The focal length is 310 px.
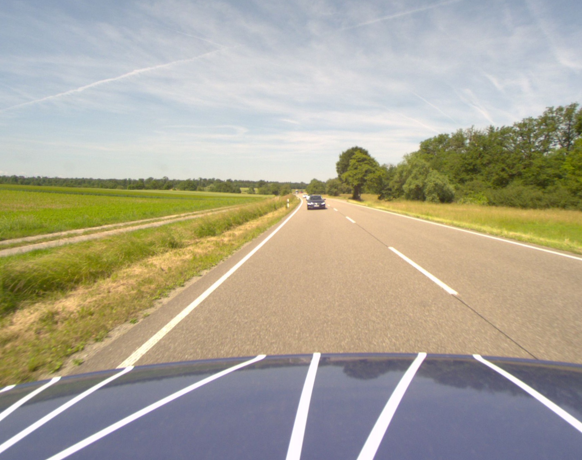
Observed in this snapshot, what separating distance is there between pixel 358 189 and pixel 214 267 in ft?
224

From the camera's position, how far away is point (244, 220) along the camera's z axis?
18.6m

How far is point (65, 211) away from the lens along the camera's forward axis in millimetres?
27929

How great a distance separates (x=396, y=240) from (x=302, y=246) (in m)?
3.27

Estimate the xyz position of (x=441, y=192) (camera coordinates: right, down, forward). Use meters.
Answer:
(34.62, -8.45, 68.00)

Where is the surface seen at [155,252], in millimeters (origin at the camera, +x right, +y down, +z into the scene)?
(-3784, 591, 9375)

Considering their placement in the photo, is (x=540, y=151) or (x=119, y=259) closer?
(x=119, y=259)

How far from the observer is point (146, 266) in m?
8.12

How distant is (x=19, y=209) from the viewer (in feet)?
96.7

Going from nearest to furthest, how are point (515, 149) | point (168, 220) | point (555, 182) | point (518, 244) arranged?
1. point (518, 244)
2. point (168, 220)
3. point (555, 182)
4. point (515, 149)

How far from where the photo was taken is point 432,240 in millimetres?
10242

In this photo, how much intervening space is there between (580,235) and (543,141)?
59.4 metres

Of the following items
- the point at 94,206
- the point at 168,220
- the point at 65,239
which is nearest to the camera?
the point at 65,239

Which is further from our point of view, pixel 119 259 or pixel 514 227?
pixel 514 227

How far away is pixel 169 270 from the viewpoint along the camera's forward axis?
7.60 metres

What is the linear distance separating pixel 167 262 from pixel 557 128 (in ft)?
281

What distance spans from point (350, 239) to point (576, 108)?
75279mm

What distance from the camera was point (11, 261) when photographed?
348 inches

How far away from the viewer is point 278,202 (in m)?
38.1

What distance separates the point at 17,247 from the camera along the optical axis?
10956mm

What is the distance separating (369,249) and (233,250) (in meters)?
4.35

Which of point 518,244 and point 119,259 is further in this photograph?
point 518,244

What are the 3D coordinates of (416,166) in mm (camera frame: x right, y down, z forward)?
(29372, -14830, 69271)
